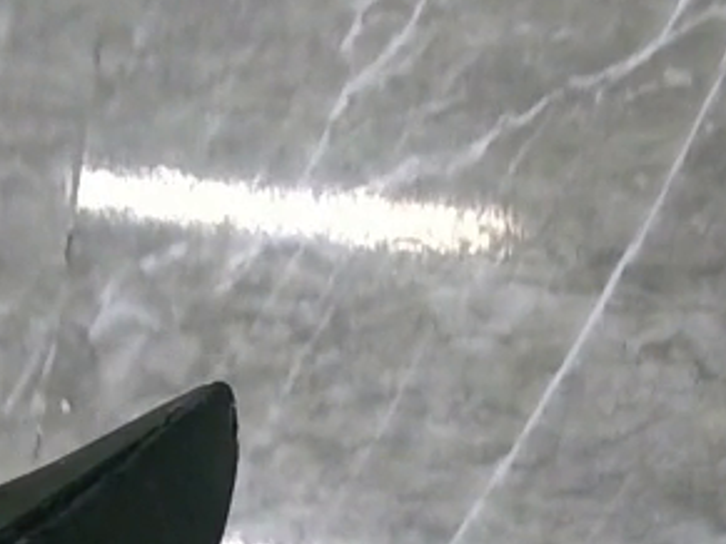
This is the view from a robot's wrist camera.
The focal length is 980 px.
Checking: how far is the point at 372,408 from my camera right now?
31.8 cm

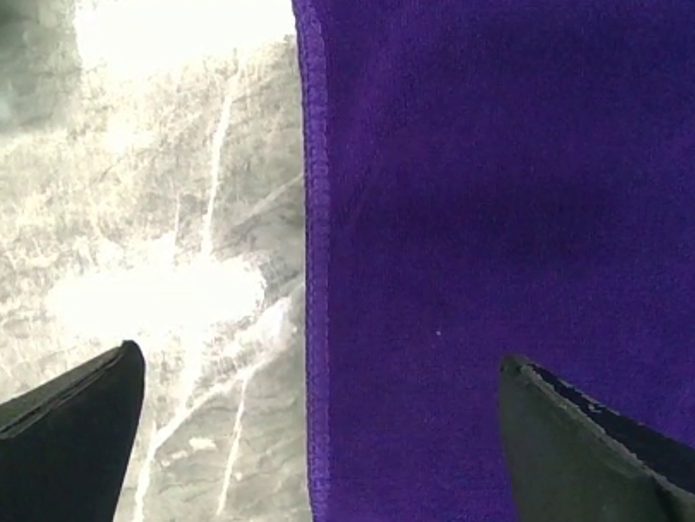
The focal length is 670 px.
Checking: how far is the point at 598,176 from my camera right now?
21.0 cm

